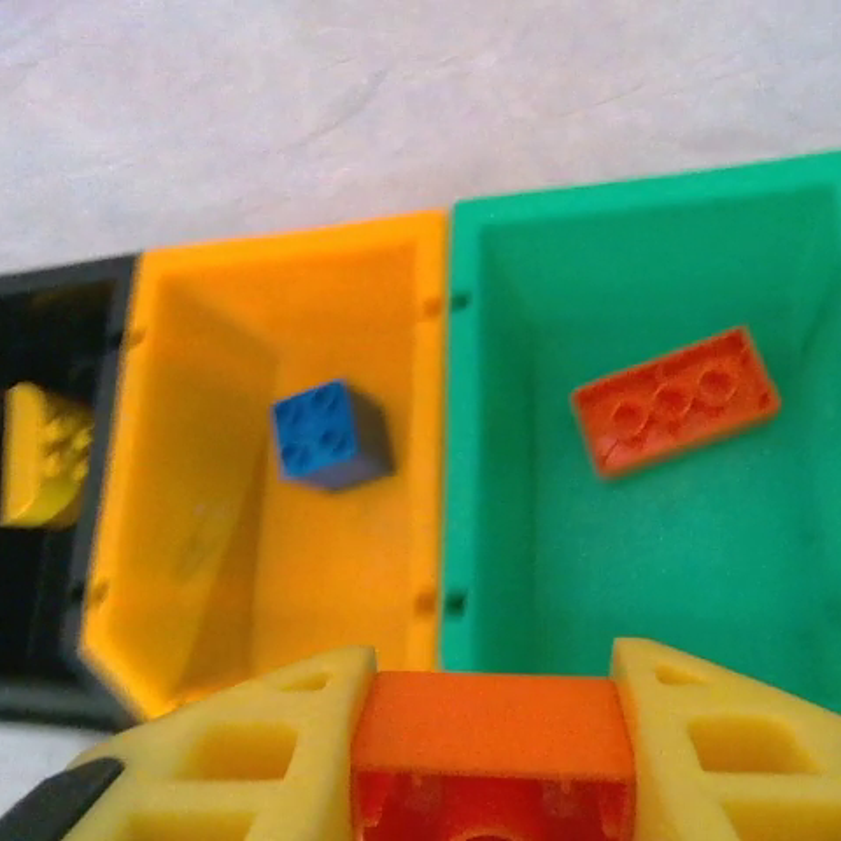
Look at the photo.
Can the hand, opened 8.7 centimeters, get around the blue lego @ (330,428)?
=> Yes
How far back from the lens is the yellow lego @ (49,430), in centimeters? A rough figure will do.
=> 31
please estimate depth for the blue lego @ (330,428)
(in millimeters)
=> 252
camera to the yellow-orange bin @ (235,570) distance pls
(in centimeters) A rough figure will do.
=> 28
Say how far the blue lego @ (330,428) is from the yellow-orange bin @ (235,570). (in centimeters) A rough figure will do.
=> 8
